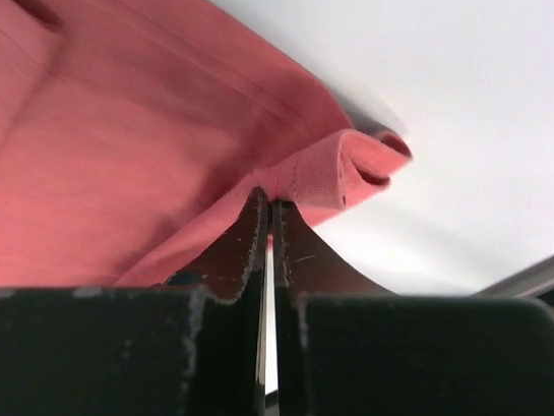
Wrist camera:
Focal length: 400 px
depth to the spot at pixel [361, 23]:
14.2cm.
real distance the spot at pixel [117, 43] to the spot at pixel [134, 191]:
6.7cm.
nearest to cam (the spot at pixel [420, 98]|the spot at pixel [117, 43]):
The spot at pixel [117, 43].
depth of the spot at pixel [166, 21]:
13.3cm.
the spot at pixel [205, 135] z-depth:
16.2cm.
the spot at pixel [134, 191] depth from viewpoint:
18.0cm.
